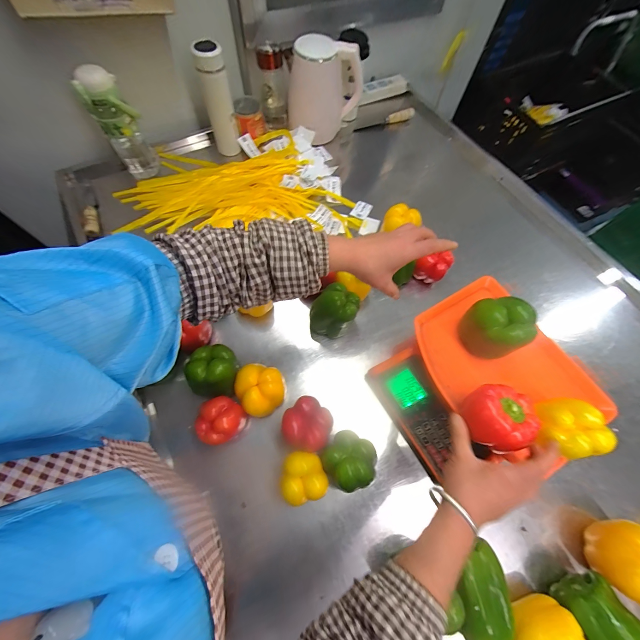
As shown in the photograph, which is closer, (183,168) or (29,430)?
(29,430)

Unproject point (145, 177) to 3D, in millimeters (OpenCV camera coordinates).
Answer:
(-442, -360, 704)

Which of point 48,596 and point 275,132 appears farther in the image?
point 275,132

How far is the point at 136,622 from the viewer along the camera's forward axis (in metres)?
0.169

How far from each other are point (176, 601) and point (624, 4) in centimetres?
254.3

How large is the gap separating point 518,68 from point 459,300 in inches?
62.99

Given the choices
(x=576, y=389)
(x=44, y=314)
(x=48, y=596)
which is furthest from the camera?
(x=576, y=389)

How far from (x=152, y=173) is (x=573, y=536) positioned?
115.2cm

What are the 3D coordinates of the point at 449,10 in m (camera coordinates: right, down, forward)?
(0.393, -0.939, 0.844)

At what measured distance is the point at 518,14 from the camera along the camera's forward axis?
3.690 ft

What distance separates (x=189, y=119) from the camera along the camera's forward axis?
2.609 ft

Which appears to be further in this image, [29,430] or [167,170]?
[167,170]

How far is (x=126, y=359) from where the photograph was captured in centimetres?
25.3

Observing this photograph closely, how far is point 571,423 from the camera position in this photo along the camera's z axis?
35.9 cm

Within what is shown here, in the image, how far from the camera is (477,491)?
12.75 inches

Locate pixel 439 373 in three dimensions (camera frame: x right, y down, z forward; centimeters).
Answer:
(19.1, 8.5, 44.4)

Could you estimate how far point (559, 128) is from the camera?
1.182 meters

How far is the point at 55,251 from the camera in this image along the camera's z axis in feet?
0.733

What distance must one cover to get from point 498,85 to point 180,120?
59.28 inches

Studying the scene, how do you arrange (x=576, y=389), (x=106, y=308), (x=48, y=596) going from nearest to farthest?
(x=48, y=596) → (x=106, y=308) → (x=576, y=389)

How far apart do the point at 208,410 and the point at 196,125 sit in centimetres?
83.5

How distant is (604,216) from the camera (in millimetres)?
1584

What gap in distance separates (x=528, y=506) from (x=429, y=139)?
52.05 inches
